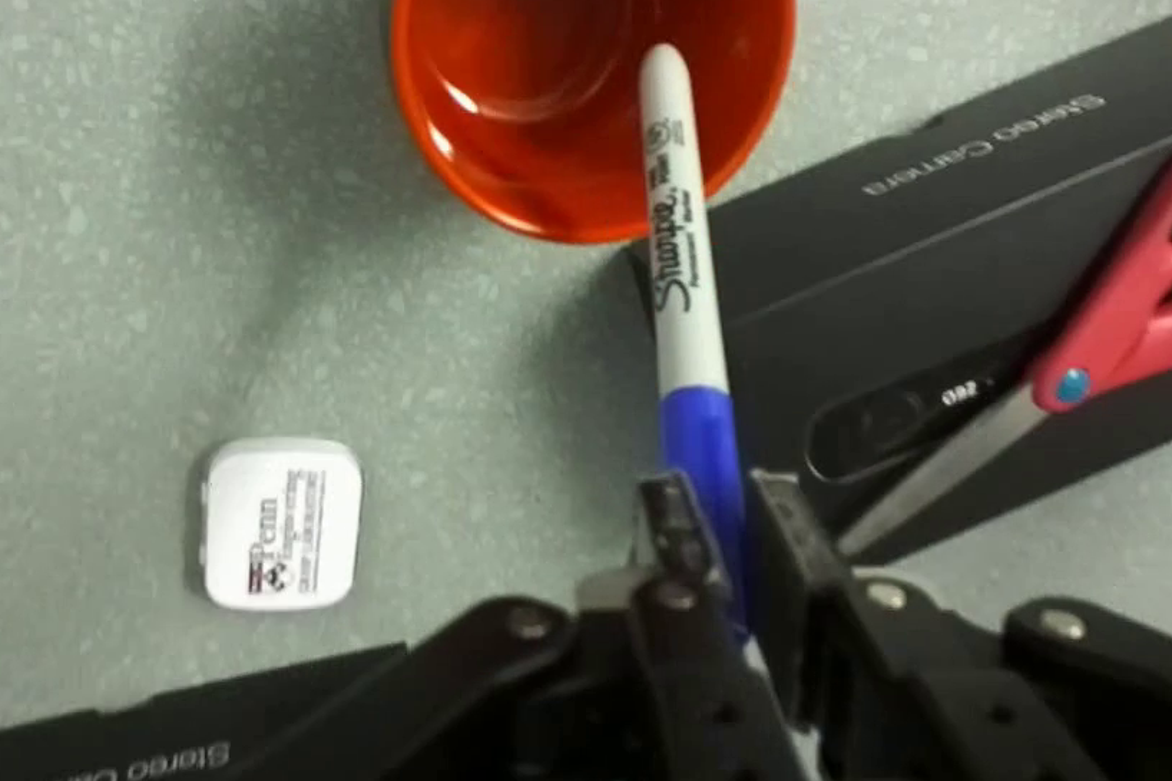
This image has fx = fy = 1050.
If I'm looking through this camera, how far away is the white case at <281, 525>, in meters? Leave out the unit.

0.338

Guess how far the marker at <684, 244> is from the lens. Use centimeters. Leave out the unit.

19.7

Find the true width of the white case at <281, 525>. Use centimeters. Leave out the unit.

4.9

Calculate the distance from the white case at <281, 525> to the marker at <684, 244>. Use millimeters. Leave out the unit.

190

